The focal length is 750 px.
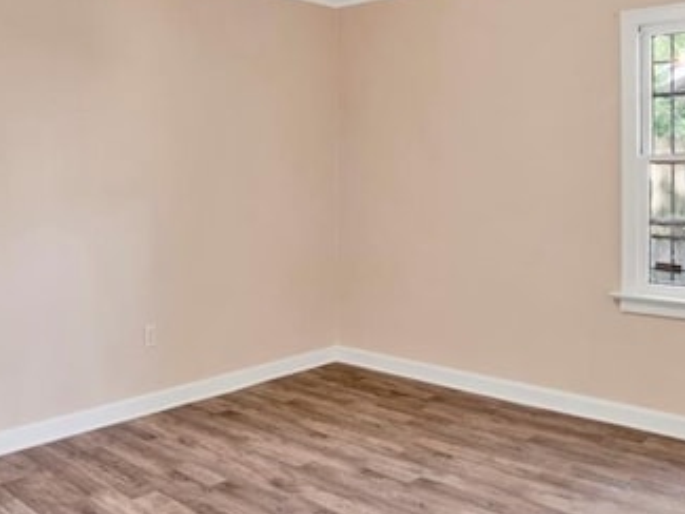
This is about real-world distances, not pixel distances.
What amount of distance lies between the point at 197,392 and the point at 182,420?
37 cm

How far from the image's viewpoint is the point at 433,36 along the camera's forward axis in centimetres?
497

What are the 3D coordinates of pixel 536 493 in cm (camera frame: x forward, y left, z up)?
(351, -81, -101)

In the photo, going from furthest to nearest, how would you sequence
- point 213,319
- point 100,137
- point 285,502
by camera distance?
point 213,319 > point 100,137 > point 285,502

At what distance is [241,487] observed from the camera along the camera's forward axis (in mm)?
3393

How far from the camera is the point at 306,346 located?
5406mm

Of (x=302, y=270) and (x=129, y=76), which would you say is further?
(x=302, y=270)

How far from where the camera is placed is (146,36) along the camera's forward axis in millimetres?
4082

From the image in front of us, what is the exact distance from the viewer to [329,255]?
554cm

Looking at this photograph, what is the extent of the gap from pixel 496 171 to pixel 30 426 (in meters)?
3.09

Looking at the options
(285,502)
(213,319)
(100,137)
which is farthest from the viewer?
(213,319)

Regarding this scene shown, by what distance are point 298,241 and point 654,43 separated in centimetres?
246

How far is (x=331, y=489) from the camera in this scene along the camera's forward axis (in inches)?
135

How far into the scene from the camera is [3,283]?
353 cm

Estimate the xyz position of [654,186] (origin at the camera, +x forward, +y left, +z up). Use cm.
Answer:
(438, -167, 40)

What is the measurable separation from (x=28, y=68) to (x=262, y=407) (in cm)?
235

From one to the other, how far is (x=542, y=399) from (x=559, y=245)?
3.00ft

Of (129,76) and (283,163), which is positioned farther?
(283,163)

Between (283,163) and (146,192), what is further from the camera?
(283,163)

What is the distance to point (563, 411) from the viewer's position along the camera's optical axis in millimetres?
4664

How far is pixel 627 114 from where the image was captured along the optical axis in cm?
431

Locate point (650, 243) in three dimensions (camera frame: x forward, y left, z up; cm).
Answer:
(440, -164, 9)

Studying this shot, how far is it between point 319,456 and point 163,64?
2.32 m
